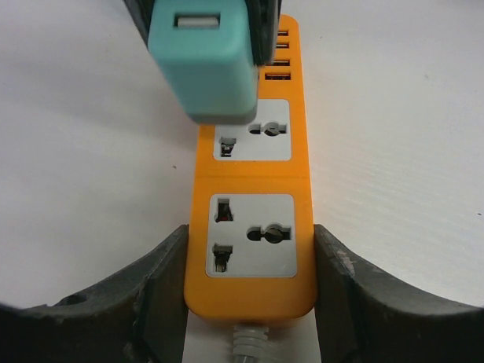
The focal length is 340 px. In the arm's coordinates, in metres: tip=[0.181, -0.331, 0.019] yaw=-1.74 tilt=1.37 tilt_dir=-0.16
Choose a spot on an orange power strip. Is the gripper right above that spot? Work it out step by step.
Orange power strip: pixel (249, 179)
Where the gripper would land: (253, 232)
Gap right in the image ≈ -0.001 m
Gap up in the image ≈ 0.015 m
Image right, in the arm's axes = (cos(yaw), sin(yaw)) = (cos(-1.74), sin(-1.74)) = (-0.168, -0.986)
Image up, in the arm's axes = (-sin(yaw), cos(yaw)) = (0.986, -0.168)
Move = gap right × image right + gap up × image up = -0.001 × (-0.168, -0.986) + 0.015 × (0.986, -0.168) = (0.015, -0.002) m
New position = tip + move = (0.181, -0.331) + (0.015, -0.002) = (0.196, -0.333) m
Length of the move = √(0.015² + (-0.002)²) = 0.015 m
Lined up (within 0.02 m)? 0.015 < 0.02, so yes
